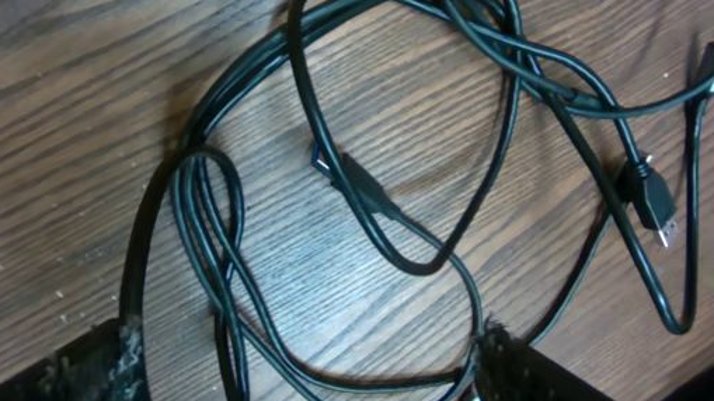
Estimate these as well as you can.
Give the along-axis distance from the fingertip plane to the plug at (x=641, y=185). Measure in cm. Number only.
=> 12.4
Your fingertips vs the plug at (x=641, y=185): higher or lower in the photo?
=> lower
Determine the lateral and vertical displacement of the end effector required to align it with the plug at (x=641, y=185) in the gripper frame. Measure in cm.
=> right: 15.9; down: 2.3
